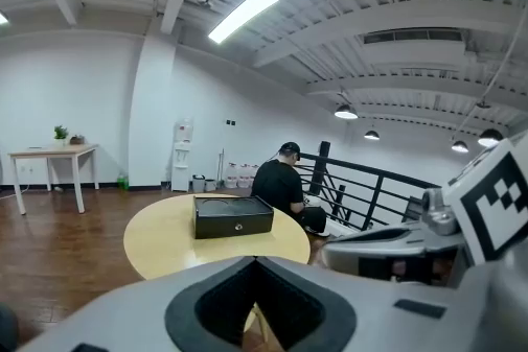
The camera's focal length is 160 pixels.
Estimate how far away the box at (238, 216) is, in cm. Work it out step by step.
True size: about 23.5 cm
Opposite edges: (194, 218), (273, 216)
Size in pixels = sqrt((273 - 194)^2 + (218 - 216)^2) = 79 px
Distance from the camera = focal length * true size / size in pixels = 160 * 23.5 / 79 = 47.6 cm
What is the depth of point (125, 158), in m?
2.239
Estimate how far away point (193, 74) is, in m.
2.448
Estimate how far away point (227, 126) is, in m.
3.122
